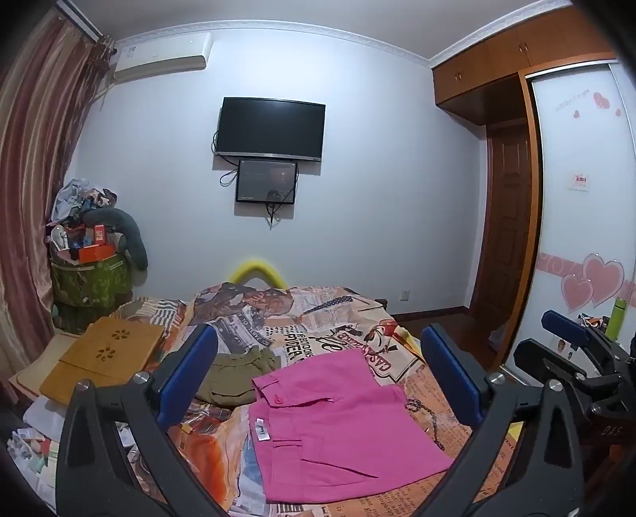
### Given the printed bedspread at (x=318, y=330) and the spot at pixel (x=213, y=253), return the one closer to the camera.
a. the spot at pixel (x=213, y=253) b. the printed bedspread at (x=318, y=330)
b

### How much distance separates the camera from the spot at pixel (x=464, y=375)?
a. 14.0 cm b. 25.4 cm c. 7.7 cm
c

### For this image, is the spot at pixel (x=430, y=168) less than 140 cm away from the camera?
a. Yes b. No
b

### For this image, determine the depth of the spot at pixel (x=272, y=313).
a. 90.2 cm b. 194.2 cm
a

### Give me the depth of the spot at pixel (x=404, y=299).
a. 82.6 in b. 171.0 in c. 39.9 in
a

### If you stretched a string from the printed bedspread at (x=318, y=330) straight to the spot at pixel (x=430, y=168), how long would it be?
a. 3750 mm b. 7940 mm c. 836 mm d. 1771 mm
d

